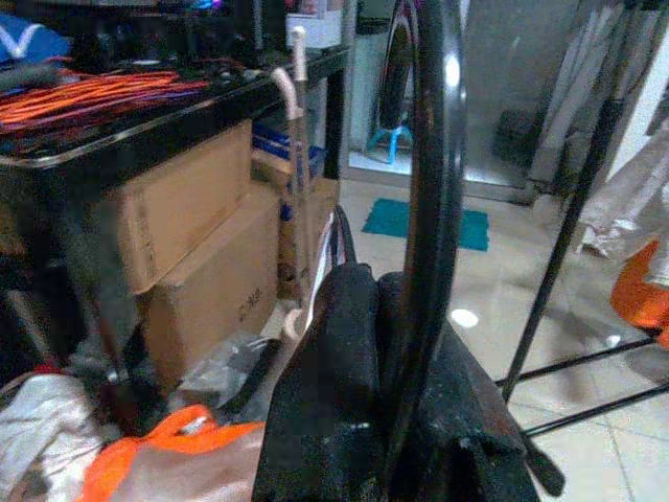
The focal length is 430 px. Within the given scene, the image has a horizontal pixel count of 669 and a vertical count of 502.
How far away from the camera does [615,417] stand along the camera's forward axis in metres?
1.031

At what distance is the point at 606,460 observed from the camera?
0.941 m

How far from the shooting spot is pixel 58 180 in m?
0.520

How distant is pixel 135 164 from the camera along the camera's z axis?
0.647 m

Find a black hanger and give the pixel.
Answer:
[428, 210]

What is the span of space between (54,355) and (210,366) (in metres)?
0.320

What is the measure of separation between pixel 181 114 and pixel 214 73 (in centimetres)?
24.5

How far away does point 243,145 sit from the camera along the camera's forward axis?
1.020m

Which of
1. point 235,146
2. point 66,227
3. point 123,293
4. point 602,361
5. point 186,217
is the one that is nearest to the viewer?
point 66,227

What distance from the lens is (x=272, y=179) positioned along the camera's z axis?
116.8 cm

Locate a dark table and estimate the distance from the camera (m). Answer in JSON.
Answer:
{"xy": [157, 135], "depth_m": 0.680}

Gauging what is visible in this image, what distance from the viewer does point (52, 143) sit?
1.748 feet

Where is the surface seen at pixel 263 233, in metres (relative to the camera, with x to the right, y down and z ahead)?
(-0.182, -0.046, 1.076)

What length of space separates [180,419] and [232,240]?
1.312ft

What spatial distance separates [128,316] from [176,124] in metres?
0.329

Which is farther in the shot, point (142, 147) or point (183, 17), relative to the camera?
point (183, 17)

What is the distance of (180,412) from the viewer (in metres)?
0.654

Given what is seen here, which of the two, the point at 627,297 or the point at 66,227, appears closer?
the point at 66,227

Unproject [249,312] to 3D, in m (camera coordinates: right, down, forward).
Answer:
(-0.222, 0.153, 1.090)
